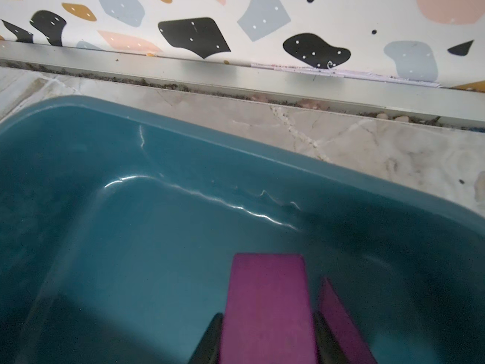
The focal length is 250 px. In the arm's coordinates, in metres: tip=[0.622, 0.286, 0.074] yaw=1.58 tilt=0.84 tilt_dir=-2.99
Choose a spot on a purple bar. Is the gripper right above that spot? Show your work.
Purple bar: pixel (264, 328)
Spot straight below the gripper: (269, 325)
Error right in the image ≈ 0.002 m
Error up in the image ≈ 0.002 m
Image right, in the arm's axes = (cos(yaw), sin(yaw)) = (cos(1.58), sin(1.58)) = (-0.009, 1.000)
Image up, in the arm's axes = (-sin(yaw), cos(yaw)) = (-1.000, -0.009)
Move = error right × image right + error up × image up = 0.002 × (-0.009, 1.000) + 0.002 × (-1.000, -0.009) = (-0.002, 0.002) m
New position = tip + move = (0.622, 0.286) + (-0.002, 0.002) = (0.620, 0.288) m
Distance to move = √((-0.002)² + 0.002²) = 0.003 m
Lined up (within 0.02 m)? 0.003 < 0.02, so yes
